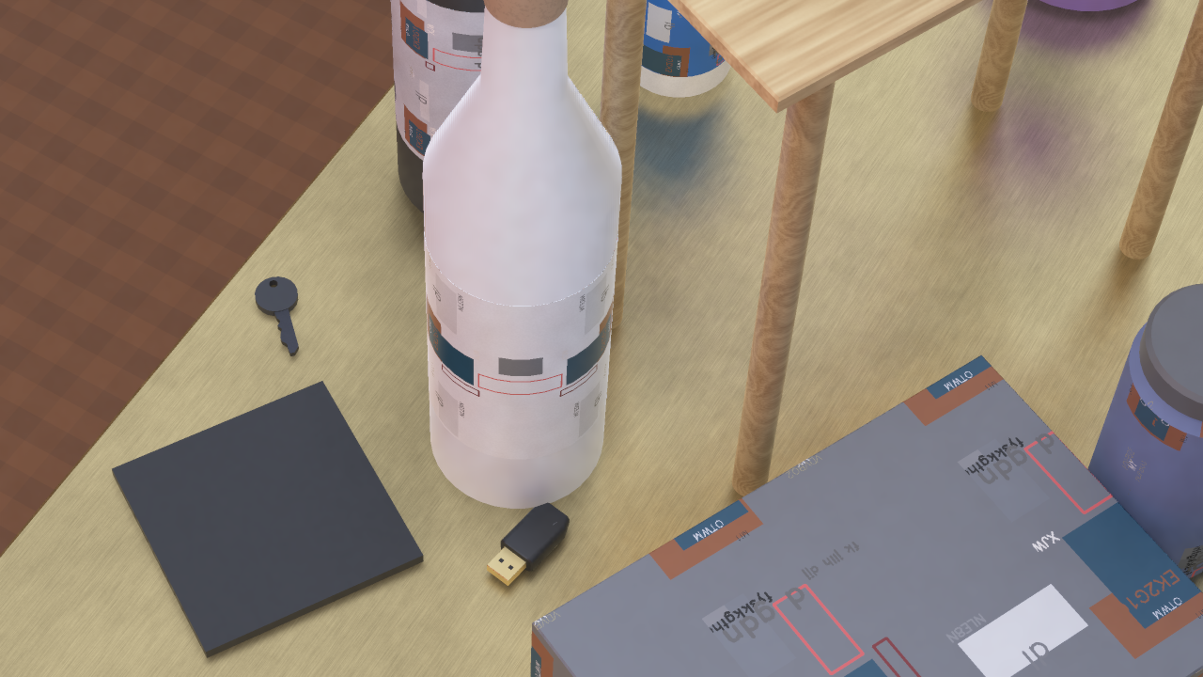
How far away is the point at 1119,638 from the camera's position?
1035 millimetres

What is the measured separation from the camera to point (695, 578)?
1.043m

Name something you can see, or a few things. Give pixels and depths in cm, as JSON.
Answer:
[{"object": "plug", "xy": [529, 543], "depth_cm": 111.3}, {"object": "key", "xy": [279, 307], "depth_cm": 118.6}]

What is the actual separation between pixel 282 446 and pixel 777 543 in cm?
22.9

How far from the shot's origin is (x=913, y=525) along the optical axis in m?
1.061

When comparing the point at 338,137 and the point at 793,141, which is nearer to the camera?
the point at 793,141

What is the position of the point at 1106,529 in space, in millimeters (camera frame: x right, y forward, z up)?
(204, 1063, -77)

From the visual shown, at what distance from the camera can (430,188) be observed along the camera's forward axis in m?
0.992

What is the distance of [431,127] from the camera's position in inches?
45.90

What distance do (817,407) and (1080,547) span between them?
15.7cm

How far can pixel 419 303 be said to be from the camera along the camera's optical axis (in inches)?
47.02

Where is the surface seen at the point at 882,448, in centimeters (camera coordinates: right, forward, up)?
(11.5, 108.1, -4.5)

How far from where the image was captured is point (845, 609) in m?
1.038

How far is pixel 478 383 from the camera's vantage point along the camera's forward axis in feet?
3.480

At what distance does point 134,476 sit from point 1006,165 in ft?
1.427

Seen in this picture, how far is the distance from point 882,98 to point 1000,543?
0.294 meters

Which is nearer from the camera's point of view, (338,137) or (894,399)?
(894,399)

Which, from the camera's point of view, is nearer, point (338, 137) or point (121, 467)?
point (121, 467)
